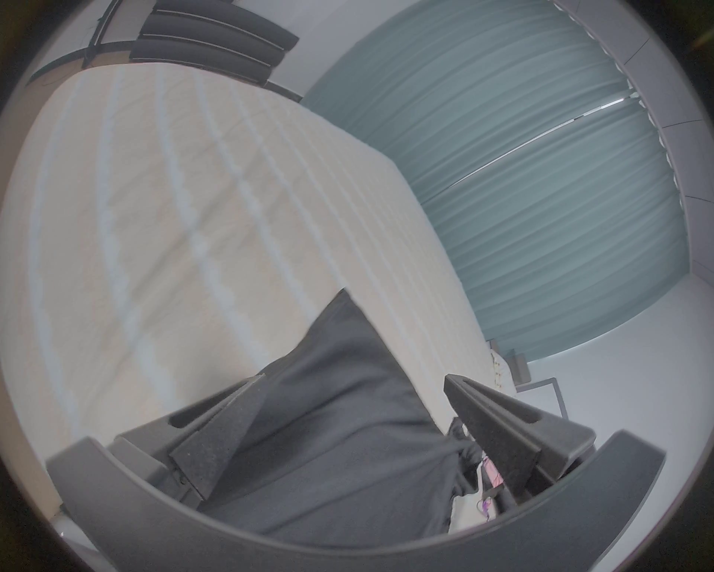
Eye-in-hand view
The point at (280,440) has a depth from the camera of 13cm.
Looking at the point at (325,219) and the point at (418,360), what sits nearer the lens is the point at (325,219).
The z-distance from the camera to the point at (393,331) is 32cm.
The point at (322,130) has a depth from the camera of 45cm.
The depth at the point at (437,145) is 116cm.
The vector from the point at (393,331) to the point at (325,219) has a length of 22cm.
The point at (185,345) has a depth from the camera of 11cm.
The distance from the point at (280,440) to the point at (322,130) is 66cm.
